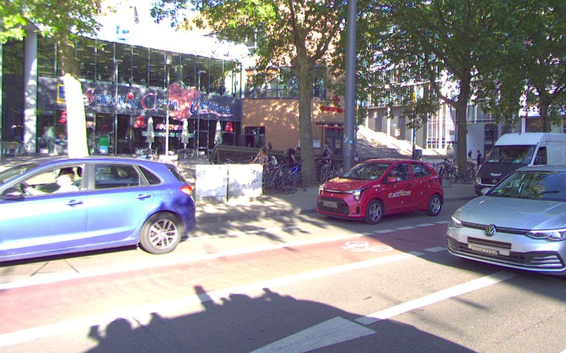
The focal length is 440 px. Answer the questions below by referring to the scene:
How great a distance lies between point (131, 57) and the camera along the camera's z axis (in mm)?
40129

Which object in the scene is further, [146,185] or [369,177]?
[369,177]

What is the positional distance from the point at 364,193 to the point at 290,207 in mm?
2562

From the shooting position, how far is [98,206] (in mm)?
6398

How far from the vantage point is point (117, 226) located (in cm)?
658

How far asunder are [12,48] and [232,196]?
3557cm

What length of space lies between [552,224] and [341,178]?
5.95 metres

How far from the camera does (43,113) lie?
36506mm

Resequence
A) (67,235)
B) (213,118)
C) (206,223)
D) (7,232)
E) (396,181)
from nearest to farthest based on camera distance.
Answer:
1. (7,232)
2. (67,235)
3. (206,223)
4. (396,181)
5. (213,118)

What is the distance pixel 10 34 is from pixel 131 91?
1191 inches

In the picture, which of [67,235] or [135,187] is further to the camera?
[135,187]

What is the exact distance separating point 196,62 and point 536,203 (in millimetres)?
46217

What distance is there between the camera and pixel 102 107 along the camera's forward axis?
39005 mm

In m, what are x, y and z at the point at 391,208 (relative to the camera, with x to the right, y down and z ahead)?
(2.60, 0.74, 10.53)

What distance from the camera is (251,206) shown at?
38.5ft

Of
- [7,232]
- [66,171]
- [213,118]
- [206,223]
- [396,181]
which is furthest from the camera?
[213,118]

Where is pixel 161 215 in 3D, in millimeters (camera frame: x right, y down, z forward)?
(-1870, 573, 7029)

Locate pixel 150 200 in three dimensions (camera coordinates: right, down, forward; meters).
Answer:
(-1.98, 0.35, 6.84)

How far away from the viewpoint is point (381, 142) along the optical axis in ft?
223

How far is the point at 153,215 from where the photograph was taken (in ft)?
22.6

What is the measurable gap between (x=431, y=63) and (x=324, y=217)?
16.8m

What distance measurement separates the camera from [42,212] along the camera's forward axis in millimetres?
5997

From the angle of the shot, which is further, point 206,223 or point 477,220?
point 206,223
